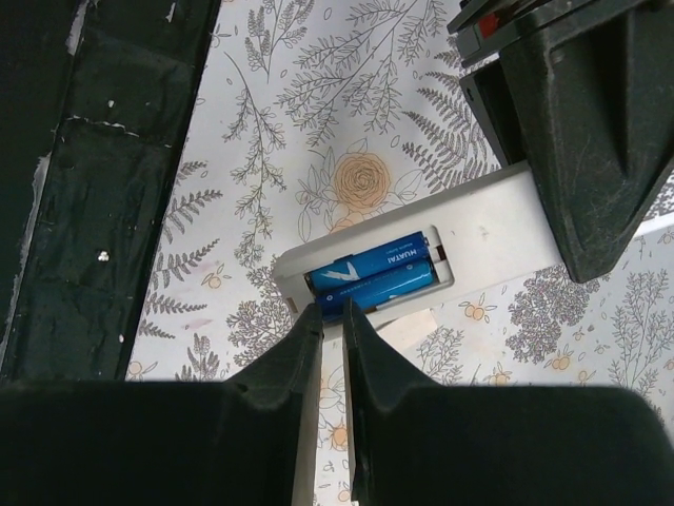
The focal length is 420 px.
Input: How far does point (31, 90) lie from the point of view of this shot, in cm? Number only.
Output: 22.6
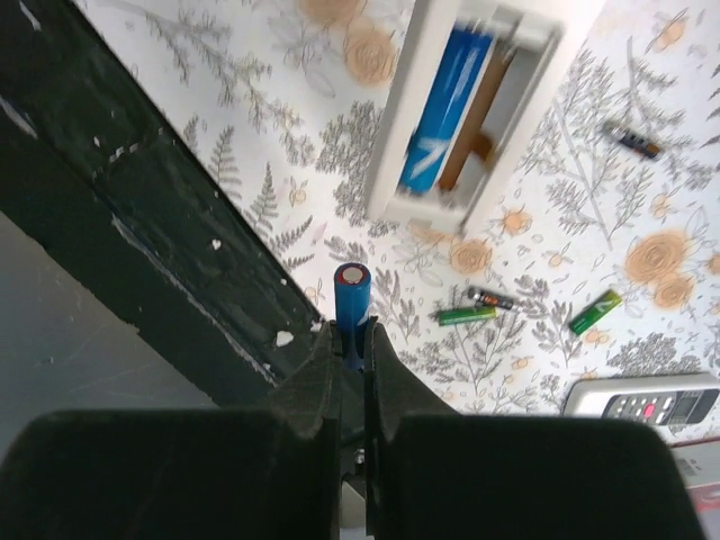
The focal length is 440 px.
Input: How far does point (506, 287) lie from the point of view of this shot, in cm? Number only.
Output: 32.8
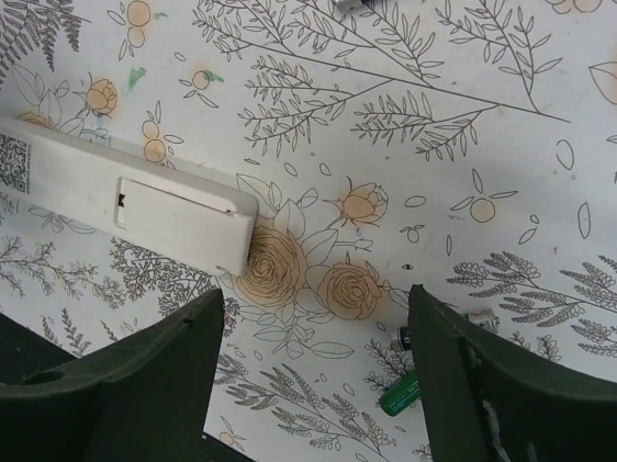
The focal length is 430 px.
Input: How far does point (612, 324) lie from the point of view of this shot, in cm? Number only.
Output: 15.5
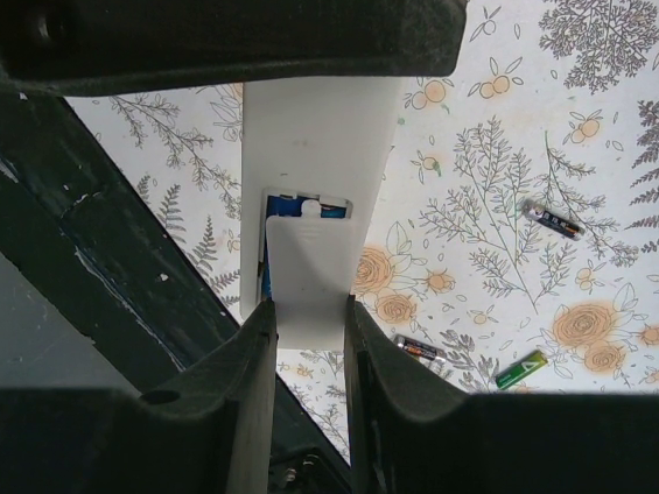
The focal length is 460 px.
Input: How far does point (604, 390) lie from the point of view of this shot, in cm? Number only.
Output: 38.0
